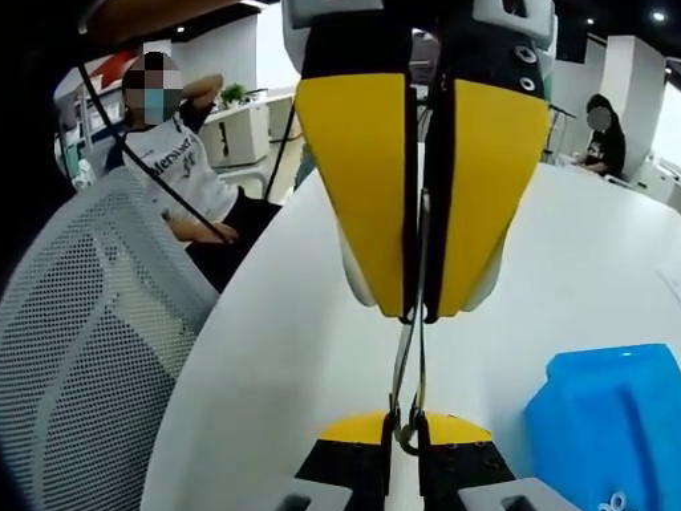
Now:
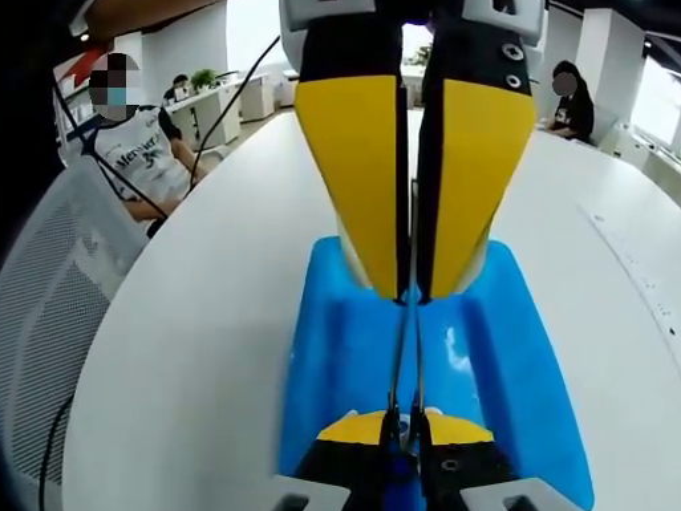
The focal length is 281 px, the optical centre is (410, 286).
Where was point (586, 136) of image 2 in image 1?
[618, 171]
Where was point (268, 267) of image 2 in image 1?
[432, 362]
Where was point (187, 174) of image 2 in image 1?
[230, 192]
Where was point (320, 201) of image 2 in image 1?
hidden
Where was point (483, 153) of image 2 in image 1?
moved
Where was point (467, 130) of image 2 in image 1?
moved
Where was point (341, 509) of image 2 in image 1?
on the gripper
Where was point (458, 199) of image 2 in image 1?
moved
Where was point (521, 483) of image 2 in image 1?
on the gripper
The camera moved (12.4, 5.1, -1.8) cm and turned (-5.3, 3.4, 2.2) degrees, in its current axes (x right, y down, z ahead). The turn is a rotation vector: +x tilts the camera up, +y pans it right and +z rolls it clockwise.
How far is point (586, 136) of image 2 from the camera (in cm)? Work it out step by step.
In image 1: (618, 171)
Lens distortion: too large to triangulate
Depth ≈ 155.5 cm
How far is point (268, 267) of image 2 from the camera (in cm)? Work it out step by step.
In image 1: (432, 362)
Lens distortion: too large to triangulate
Depth ≈ 21.4 cm
